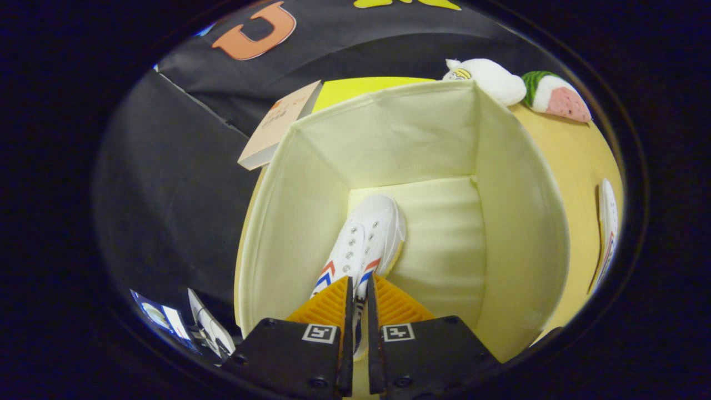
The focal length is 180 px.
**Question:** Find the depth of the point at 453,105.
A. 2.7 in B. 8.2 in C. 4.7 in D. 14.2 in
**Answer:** C. 4.7 in

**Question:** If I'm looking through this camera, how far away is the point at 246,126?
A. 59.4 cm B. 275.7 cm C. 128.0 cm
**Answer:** A. 59.4 cm

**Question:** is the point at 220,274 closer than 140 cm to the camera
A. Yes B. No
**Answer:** A. Yes

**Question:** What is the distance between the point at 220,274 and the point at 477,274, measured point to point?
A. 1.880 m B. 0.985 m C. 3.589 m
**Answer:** B. 0.985 m

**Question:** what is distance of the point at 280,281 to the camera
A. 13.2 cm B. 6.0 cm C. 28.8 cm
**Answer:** A. 13.2 cm

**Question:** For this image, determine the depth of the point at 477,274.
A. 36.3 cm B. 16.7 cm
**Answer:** B. 16.7 cm

